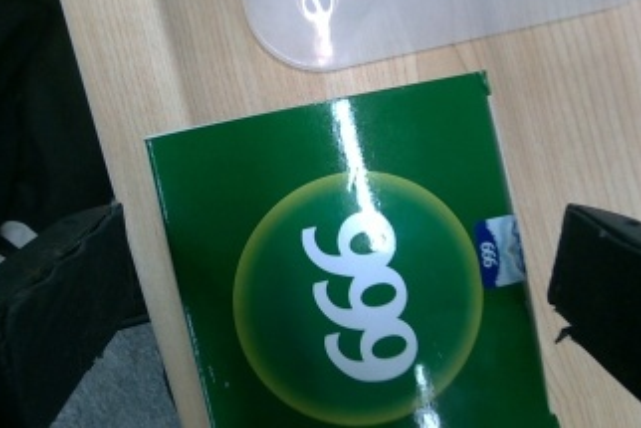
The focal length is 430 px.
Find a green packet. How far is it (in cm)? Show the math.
Position in the image: (337, 206)
Edge pixels: (186, 315), (517, 247)
Span in the image = sqrt((517 - 186)^2 + (315 - 247)^2) = 338 px
Real span ≈ 7.4 cm
Depth = focal length * real span / span in the image = 430 * 7.4 / 338 = 9.4 cm
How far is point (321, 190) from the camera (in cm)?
9.2
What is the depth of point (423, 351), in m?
0.093
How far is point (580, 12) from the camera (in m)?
0.178
